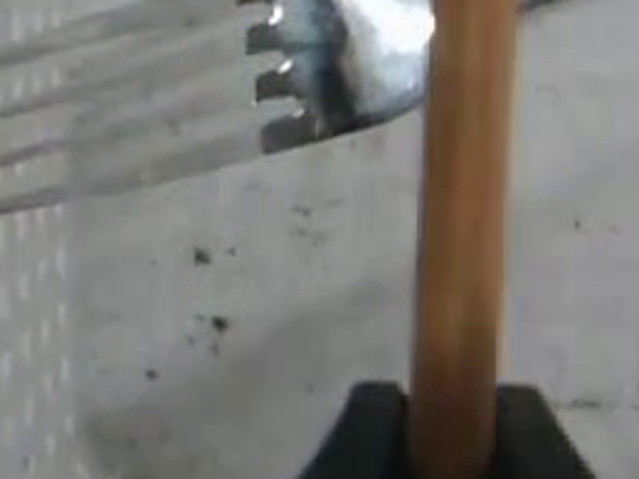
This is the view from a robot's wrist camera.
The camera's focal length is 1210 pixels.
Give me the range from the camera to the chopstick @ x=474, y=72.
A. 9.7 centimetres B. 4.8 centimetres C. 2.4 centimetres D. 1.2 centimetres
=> A.
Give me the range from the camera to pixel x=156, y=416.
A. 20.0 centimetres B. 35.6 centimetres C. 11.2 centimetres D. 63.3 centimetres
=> A.
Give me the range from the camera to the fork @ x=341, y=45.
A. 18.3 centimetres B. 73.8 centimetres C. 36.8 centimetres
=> A.
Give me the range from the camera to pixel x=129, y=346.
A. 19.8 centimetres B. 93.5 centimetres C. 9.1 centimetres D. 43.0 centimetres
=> A.
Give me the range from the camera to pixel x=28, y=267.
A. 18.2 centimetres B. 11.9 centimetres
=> A.
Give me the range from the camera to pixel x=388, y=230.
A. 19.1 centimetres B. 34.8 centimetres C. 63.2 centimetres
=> A.
